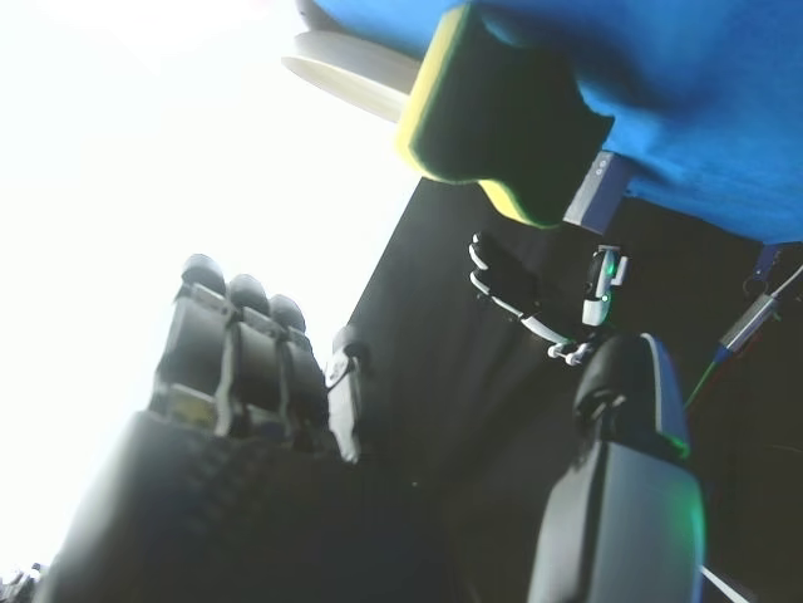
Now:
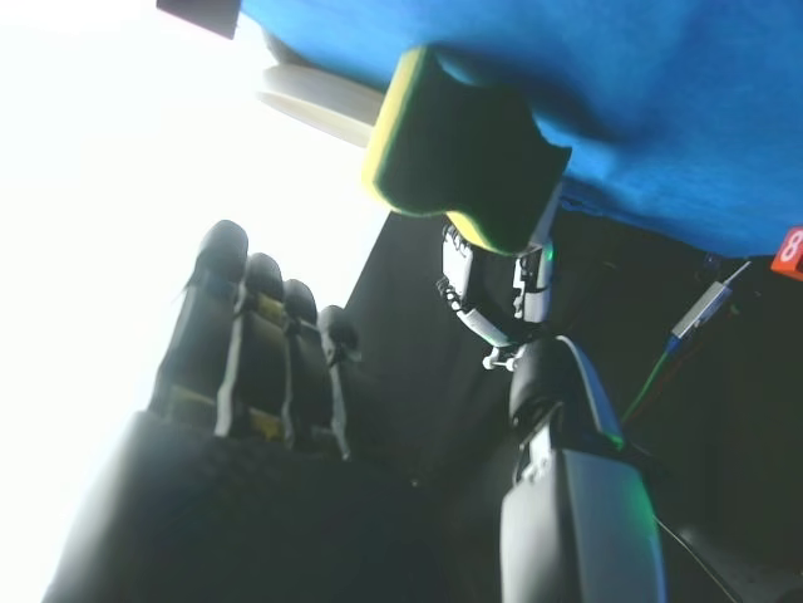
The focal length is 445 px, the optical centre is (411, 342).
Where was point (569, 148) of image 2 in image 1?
[611, 118]
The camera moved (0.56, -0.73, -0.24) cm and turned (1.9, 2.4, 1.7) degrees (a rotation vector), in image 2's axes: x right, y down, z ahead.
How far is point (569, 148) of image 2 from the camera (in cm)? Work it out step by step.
In image 1: (611, 118)
Lens distortion: too large to triangulate
Depth by eye ≈ 22.0 cm
